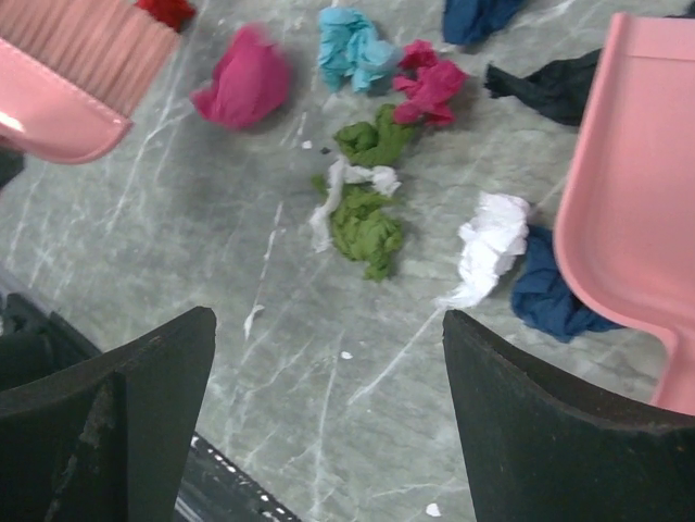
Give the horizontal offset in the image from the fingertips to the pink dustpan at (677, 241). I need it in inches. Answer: Something like 6.0 in right.
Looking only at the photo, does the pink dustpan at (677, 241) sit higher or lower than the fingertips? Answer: The pink dustpan at (677, 241) is higher in the photo.
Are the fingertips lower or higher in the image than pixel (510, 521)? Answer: The fingertips are higher in the image.
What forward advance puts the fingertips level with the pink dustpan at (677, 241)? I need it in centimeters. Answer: About 5.7 cm, forward only.
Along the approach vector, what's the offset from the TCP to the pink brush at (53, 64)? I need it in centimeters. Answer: Something like 20.0 cm.
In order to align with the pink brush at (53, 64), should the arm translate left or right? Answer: The answer is left.
